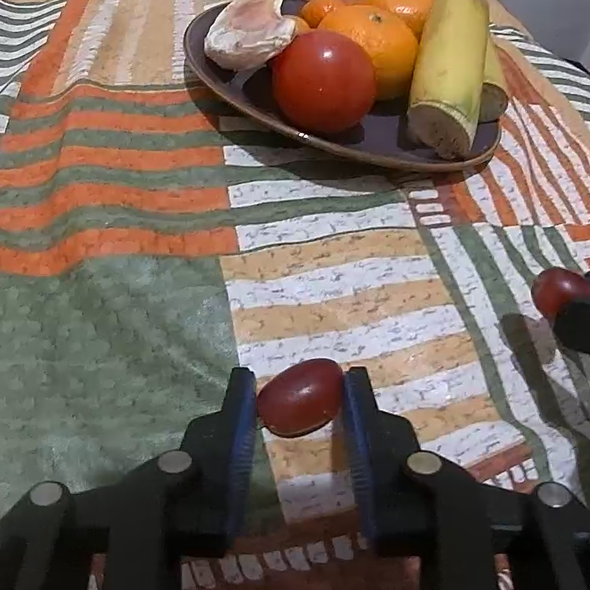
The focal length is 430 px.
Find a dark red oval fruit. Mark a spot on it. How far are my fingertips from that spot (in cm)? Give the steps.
Where the fingertips would meet: at (302, 384), depth: about 13.1 cm
Dark red oval fruit: at (302, 397), depth: about 11.7 cm
Forward = object depth - fingertip depth = 11.7 - 13.1 = -1.4 cm
Right of the fingertips: about 0.0 cm
Down from the fingertips: about 0.0 cm
Distance = sqrt(forward^2 + right^2 + down^2) = sqrt((-1.4)^2 + 0.0^2 + 0.0^2) = 1.4 cm
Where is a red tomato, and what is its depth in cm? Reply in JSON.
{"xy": [322, 75], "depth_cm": 17.0}
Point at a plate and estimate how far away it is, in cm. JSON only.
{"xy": [380, 138], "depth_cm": 21.4}
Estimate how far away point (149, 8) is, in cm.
28.5
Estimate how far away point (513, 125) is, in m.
0.246
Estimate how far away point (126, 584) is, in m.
0.047
